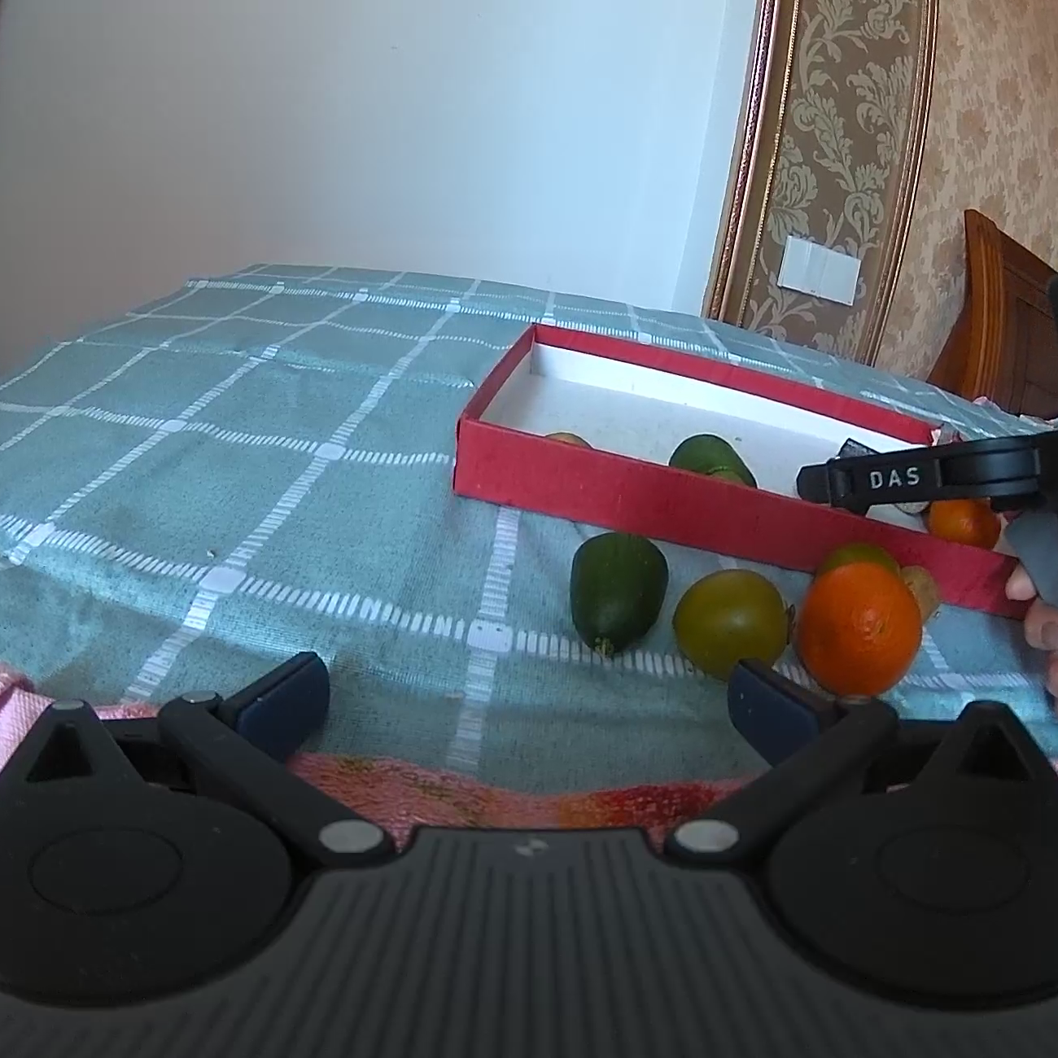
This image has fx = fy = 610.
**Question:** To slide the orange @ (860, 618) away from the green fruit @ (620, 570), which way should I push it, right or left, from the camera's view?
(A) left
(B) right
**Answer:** (B) right

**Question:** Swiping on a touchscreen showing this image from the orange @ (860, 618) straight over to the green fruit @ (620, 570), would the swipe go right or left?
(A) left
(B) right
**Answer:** (A) left

